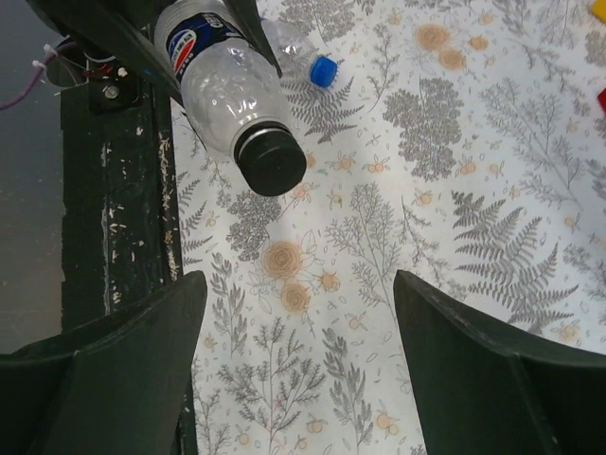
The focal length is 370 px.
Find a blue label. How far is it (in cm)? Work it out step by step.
Location: (203, 30)
Edge pixels: (170, 59), (226, 21)
Size in the image = √((226 - 170)² + (59 - 21)²) = 68 px
Real size ≈ 3.7 cm
Depth = focal length × real size / size in the image = 370 × 3.7 / 68 = 20.1 cm
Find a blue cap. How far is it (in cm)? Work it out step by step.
Location: (323, 73)
Edge pixels: (317, 85), (329, 59)
Size in the image = √((329 - 317)² + (85 - 59)²) = 29 px
Real size ≈ 2.9 cm
Depth = focal length × real size / size in the image = 370 × 2.9 / 29 = 37.0 cm
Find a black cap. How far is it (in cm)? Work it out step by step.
Location: (270, 156)
Edge pixels: (251, 127), (288, 189)
Size in the image = √((288 - 251)² + (189 - 127)²) = 72 px
Real size ≈ 3.3 cm
Depth = focal length × real size / size in the image = 370 × 3.3 / 72 = 17.0 cm
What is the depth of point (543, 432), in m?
0.061
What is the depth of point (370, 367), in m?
0.348
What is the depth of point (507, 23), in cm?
44.2
